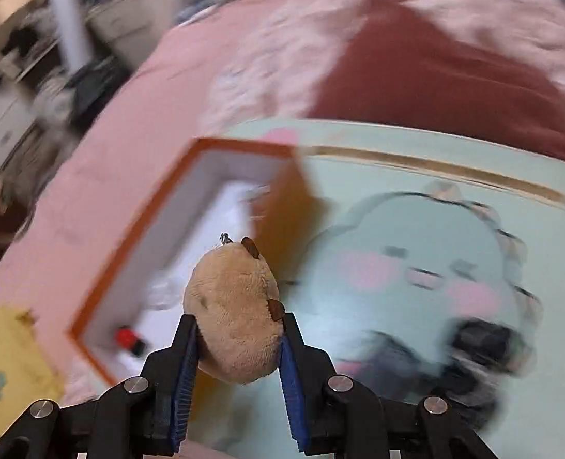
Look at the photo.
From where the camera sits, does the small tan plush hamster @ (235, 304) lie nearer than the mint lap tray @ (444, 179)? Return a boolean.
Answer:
True
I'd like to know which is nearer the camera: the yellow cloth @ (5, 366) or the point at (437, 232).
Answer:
The point at (437, 232).
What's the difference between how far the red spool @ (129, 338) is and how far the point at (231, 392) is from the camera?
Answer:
About 51mm.
